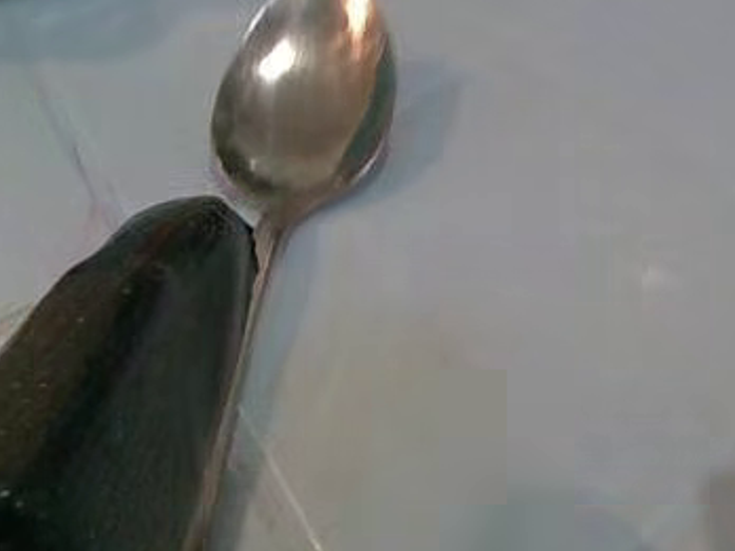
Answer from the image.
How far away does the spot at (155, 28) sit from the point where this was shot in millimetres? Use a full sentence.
Seen from the camera, the spot at (155, 28) lies at a depth of 249 mm.
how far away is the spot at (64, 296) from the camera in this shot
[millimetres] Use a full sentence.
The estimated depth of the spot at (64, 296) from the camera is 75 mm.
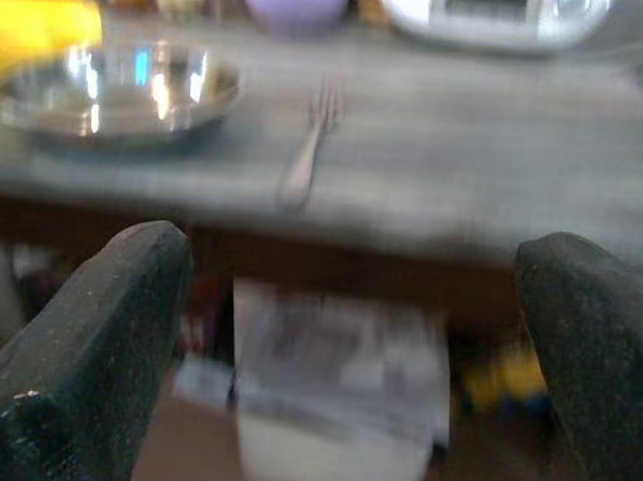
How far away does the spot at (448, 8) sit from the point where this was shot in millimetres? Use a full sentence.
Seen from the camera, the spot at (448, 8) lies at a depth of 573 mm.
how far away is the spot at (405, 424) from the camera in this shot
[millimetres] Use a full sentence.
The estimated depth of the spot at (405, 424) from the camera is 694 mm.
